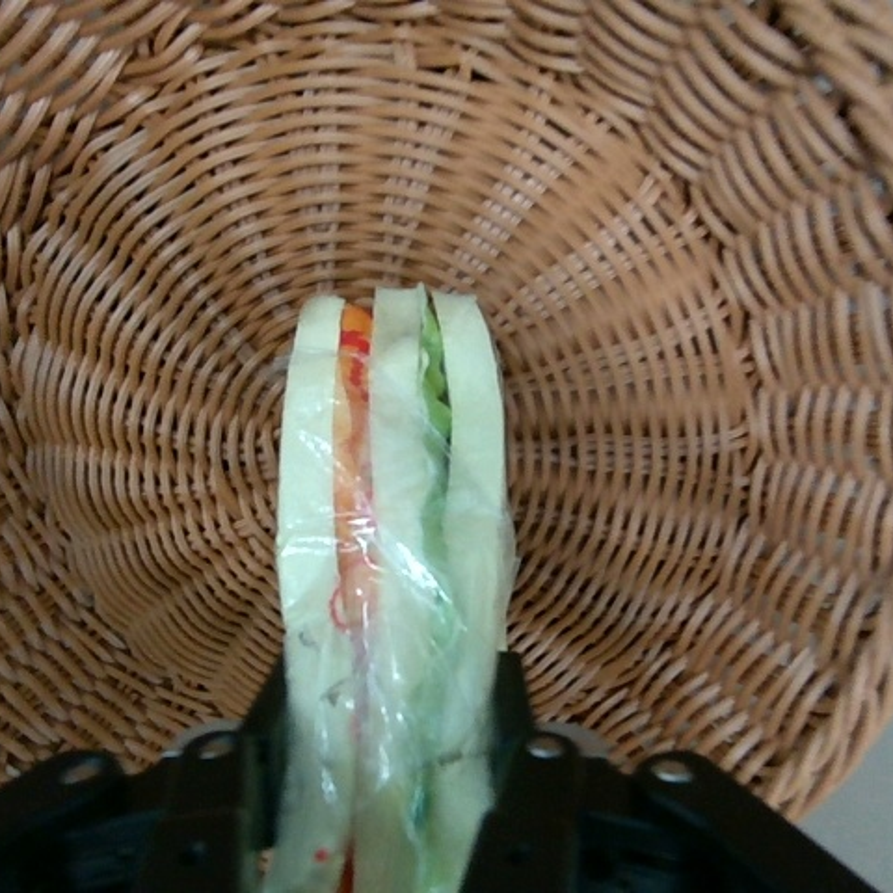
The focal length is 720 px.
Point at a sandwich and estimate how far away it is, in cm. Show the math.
Pixel: (393, 559)
Edge pixels: (279, 586), (508, 595)
Apparent size = sqrt((508 - 279)**2 + (595 - 586)**2) = 229 px
True size ~ 4.7 cm
Depth = focal length * true size / apparent size = 720 * 4.7 / 229 = 14.8 cm
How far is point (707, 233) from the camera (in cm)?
18.8
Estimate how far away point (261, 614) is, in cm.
22.6
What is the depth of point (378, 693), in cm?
13.8
